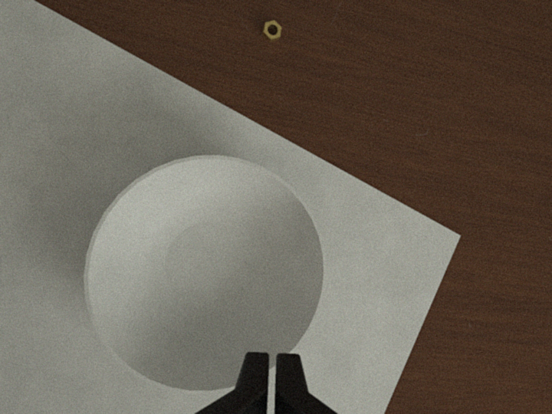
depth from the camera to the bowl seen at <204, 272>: 371 mm
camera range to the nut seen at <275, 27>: 382 mm
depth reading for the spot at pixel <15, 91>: 333 mm
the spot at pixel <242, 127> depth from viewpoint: 380 mm
